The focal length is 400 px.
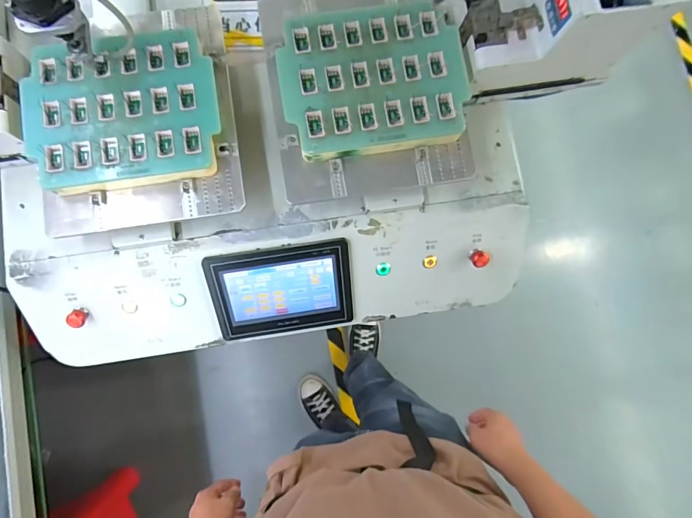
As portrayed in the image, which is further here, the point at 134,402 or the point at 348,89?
the point at 134,402

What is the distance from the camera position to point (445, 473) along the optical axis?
0.487m

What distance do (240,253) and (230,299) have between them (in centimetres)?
7.5

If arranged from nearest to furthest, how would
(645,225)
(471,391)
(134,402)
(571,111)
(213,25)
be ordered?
(213,25) < (134,402) < (645,225) < (571,111) < (471,391)

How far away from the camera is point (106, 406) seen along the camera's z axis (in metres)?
1.186

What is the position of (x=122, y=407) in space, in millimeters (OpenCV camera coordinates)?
(-712, 474, 1208)

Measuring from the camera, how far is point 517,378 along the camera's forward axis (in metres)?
2.186

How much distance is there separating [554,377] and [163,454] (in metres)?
1.833

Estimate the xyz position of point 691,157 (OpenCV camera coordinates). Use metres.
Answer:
(1.310, -0.387, 1.627)

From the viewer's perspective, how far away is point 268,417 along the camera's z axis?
131.0 cm

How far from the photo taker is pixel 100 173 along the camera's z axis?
1.469 feet

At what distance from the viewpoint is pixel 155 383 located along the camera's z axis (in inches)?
49.23

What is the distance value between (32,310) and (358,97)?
52.7 centimetres

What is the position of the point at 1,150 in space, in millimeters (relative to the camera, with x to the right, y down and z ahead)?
(-431, -136, 471)

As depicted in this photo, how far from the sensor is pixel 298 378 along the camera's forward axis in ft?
4.341

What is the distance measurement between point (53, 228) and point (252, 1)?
1.400ft

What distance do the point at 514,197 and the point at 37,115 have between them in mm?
618

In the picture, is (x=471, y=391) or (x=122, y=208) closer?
(x=122, y=208)

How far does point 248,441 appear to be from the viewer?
50.83 inches

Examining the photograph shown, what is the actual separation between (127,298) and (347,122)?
15.34 inches

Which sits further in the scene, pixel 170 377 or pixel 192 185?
pixel 170 377

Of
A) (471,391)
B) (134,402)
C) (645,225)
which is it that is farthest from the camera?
(471,391)

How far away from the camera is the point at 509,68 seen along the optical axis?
0.516 meters
